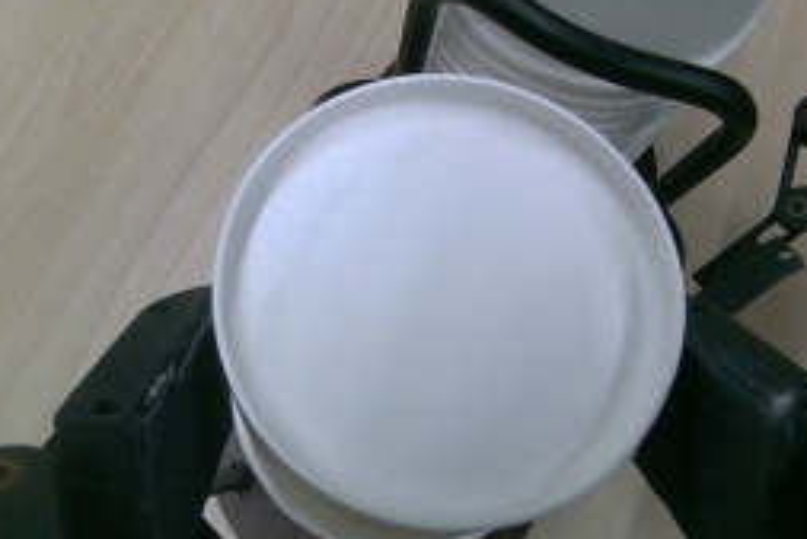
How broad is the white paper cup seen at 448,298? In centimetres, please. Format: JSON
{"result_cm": 5.4}
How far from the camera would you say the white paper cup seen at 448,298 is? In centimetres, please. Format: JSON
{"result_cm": 8.1}
